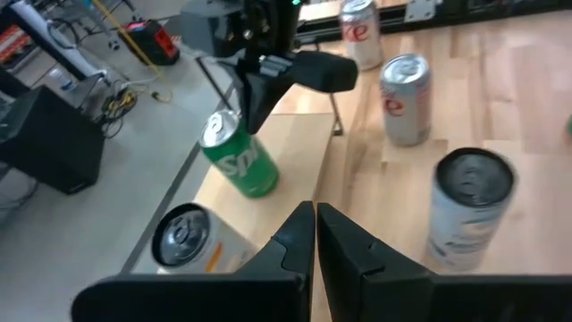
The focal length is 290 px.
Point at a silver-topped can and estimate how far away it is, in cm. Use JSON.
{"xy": [197, 246], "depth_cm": 21.8}
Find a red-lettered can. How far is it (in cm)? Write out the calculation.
Position in the image: (362, 21)
Opposite edges: (343, 36), (379, 32)
Apparent size = √((379 − 343)² + (36 − 32)²) = 36 px
Real size ≈ 6.2 cm
Depth = focal length × real size ÷ apparent size = 290 × 6.2 ÷ 36 = 49.9 cm
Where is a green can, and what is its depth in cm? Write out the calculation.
Position in the image: (233, 148)
Opposite edges: (220, 170), (258, 139)
Apparent size = √((258 − 220)² + (170 − 139)²) = 49 px
Real size ≈ 6.1 cm
Depth = focal length × real size ÷ apparent size = 290 × 6.1 ÷ 49 = 36.1 cm
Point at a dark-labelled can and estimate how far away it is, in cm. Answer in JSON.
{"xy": [474, 178], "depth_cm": 22.0}
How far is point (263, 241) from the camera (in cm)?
37.6
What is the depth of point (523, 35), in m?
0.481
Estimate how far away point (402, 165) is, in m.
0.420
